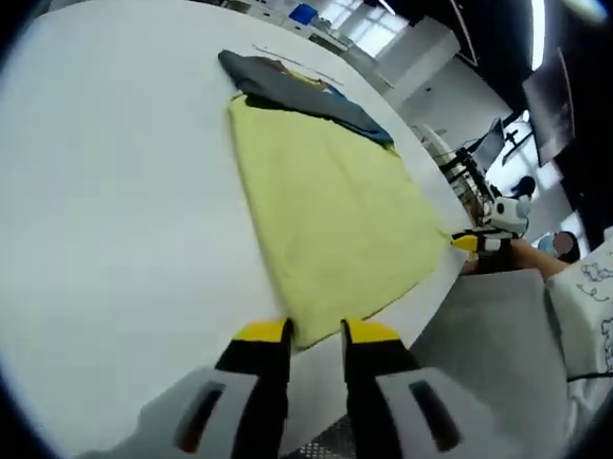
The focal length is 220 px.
sensor-to-surface at (235, 252) distance ... 13.5 cm
depth to the surface at (476, 341) ... 20.0 cm
depth reading for the surface at (329, 123) ... 31.3 cm
greater camera distance (the surface at (257, 298), the surface at (461, 182)) ... the surface at (461, 182)
